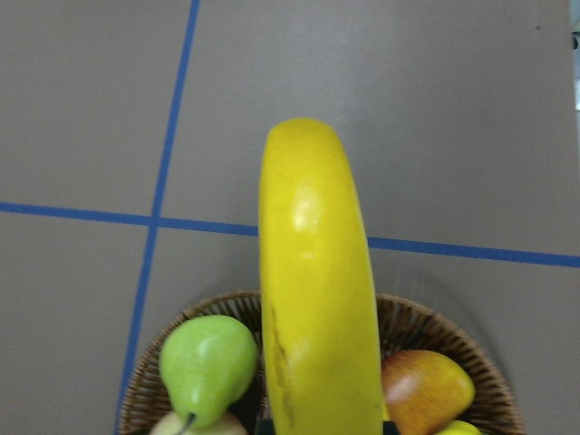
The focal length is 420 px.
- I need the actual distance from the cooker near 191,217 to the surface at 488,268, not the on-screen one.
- This photo doesn't show any cooker.
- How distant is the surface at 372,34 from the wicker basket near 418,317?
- 11.6 in
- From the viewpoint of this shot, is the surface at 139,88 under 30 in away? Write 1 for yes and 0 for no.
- 1
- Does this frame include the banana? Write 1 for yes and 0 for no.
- 1
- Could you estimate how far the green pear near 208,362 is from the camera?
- 12.1 in
